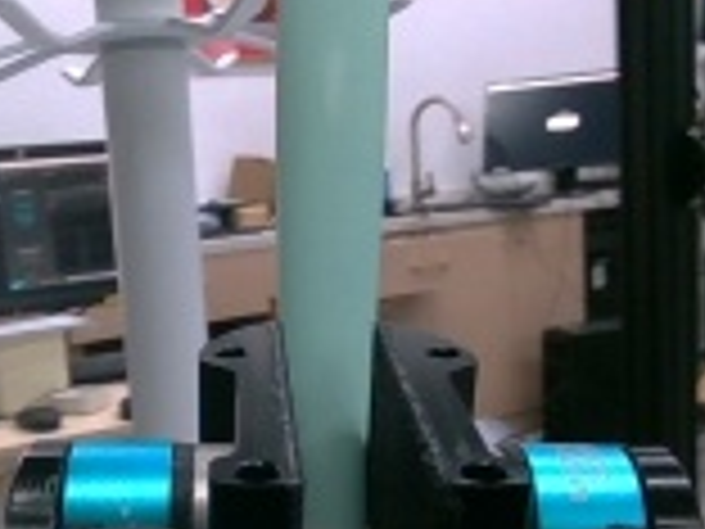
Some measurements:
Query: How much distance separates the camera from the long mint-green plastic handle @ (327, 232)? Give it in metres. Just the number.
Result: 0.10
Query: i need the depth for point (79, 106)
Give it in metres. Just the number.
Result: 3.06
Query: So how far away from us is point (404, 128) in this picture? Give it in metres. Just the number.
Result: 3.79
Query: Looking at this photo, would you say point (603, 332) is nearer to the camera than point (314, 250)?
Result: no
